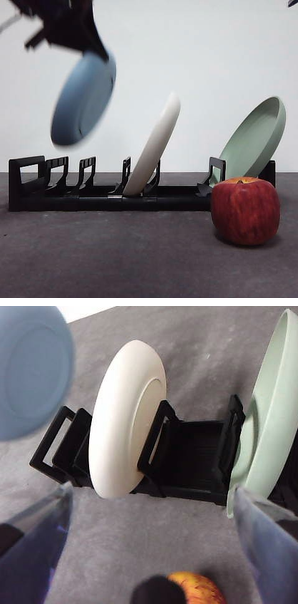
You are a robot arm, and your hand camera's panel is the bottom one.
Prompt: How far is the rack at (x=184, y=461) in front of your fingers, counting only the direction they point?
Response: 0.29 meters.

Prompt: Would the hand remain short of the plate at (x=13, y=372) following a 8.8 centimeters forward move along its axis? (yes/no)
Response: Yes.

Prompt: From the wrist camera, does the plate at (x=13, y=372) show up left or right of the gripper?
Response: Left.

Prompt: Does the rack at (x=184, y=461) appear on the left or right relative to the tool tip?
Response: Right.

